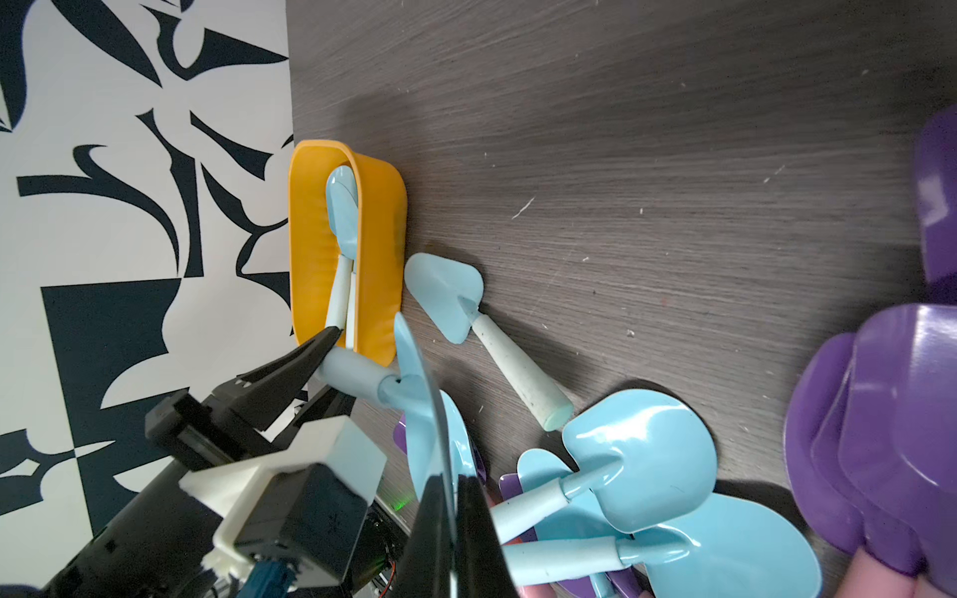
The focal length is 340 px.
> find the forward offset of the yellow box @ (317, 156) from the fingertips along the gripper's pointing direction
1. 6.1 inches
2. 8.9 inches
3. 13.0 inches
3
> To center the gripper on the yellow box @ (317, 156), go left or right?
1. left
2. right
1
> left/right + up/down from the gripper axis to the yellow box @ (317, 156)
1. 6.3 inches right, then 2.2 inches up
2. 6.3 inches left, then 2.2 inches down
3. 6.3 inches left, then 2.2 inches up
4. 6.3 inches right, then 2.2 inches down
3
